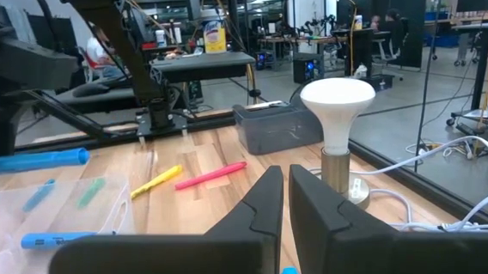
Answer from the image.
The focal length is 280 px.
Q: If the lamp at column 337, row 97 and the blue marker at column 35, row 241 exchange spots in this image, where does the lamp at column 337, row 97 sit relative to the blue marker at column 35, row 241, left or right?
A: left
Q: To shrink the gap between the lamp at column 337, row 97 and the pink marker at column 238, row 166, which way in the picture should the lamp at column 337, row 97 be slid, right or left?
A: left
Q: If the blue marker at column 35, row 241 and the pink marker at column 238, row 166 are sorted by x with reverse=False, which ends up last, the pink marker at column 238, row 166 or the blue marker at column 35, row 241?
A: the pink marker
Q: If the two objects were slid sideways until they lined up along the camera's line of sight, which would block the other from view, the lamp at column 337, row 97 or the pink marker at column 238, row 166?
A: the lamp
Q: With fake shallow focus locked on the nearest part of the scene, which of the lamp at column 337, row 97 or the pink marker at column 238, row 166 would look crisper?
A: the lamp
